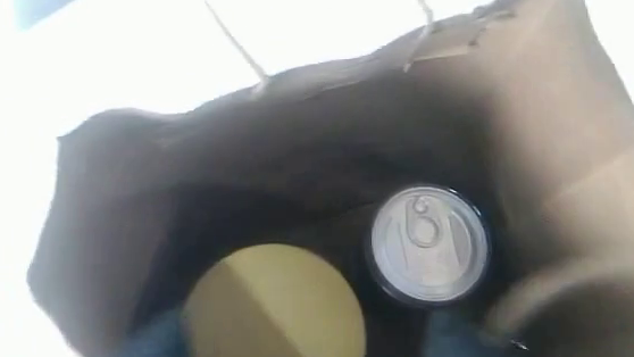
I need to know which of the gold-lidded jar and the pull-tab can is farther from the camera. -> The pull-tab can.
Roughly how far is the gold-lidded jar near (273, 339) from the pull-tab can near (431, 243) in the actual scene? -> About 0.112 m.
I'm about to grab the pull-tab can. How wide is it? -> About 0.070 m.
